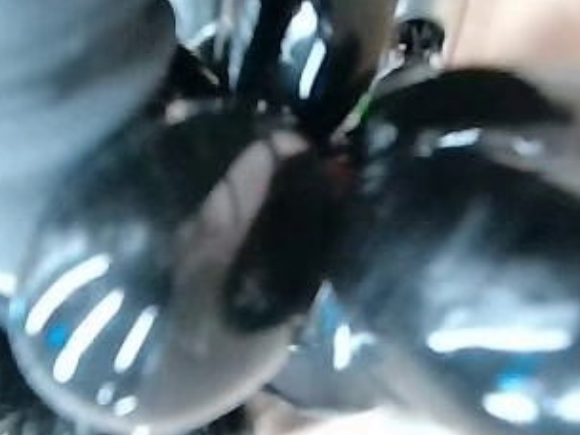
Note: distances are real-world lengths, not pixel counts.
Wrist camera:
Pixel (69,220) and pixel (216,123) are 1.9 centimetres apart.
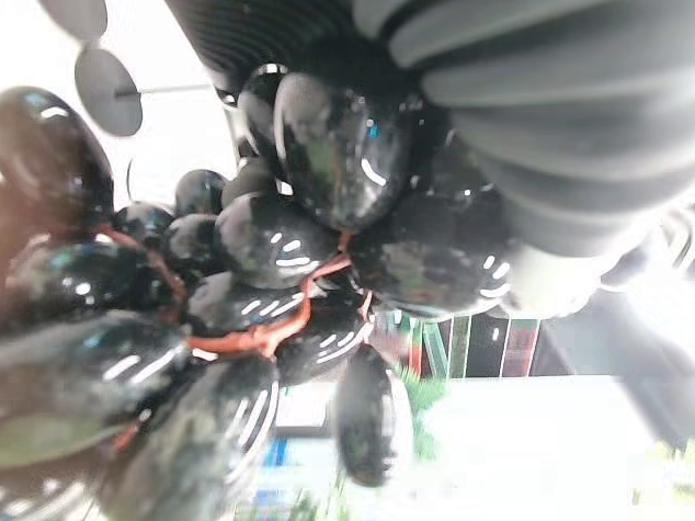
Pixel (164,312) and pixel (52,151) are 3.9 centimetres apart.
